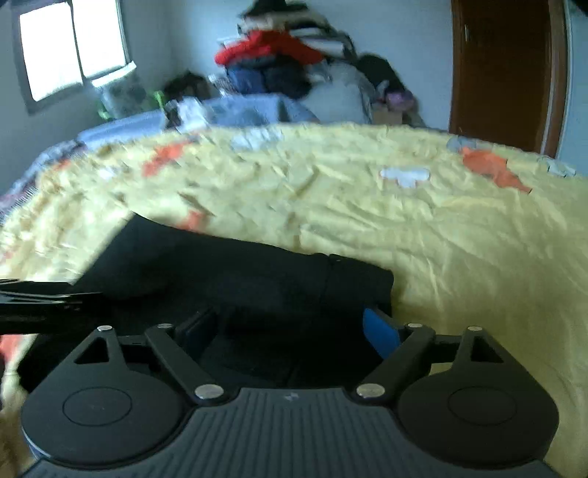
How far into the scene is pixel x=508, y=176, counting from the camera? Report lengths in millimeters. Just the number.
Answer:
290
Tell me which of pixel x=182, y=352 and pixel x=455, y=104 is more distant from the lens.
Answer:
pixel x=455, y=104
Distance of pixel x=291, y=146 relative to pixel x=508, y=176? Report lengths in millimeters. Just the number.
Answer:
344
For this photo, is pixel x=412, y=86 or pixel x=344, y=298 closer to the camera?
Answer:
pixel x=344, y=298
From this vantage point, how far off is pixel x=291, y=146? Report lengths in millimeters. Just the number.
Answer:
431
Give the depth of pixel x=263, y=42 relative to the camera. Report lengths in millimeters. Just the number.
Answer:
1309
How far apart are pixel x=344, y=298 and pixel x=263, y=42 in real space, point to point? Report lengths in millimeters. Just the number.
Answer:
1716
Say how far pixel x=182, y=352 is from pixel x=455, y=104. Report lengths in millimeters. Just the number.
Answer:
2397
